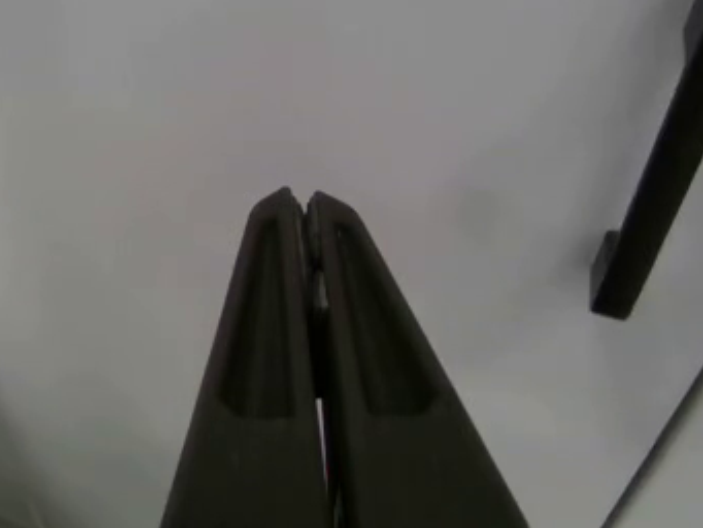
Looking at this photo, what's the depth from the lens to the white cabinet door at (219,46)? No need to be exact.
22 centimetres.
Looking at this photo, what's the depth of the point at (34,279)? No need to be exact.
35 centimetres.
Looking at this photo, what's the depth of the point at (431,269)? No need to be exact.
26 centimetres.
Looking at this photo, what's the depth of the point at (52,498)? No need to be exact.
55 centimetres.
